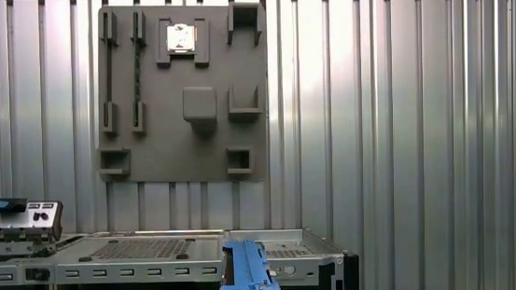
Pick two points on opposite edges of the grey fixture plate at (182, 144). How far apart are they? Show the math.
True size ≈ 21.6 cm
Opposite edges: (181, 6), (181, 180)
Size in the image = 180 - 6 = 174 px
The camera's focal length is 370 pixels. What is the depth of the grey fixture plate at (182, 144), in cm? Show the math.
Depth = focal length × true size / size in the image = 370 × 21.6 / 174 = 45.9 cm
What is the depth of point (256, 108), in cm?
42.2
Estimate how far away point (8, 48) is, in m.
0.461
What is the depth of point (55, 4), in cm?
46.1
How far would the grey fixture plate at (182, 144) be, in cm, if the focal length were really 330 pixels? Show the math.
Depth = focal length × true size / size in the image = 330 × 21.6 / 174 = 41.0 cm
